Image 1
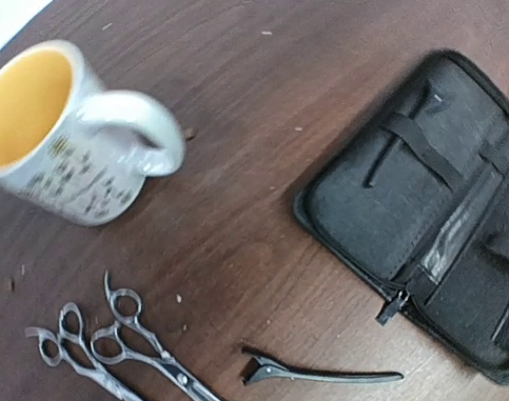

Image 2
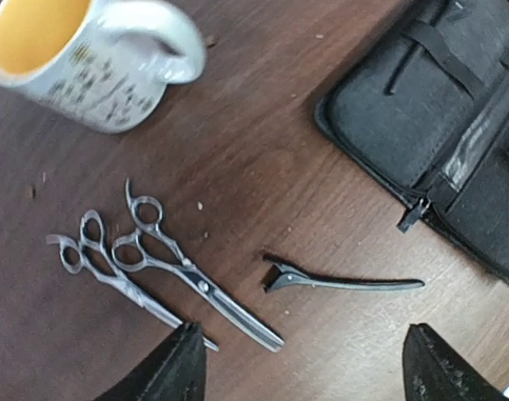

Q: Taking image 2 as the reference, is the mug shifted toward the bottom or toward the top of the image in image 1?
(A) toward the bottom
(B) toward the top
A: A
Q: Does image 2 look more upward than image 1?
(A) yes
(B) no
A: B
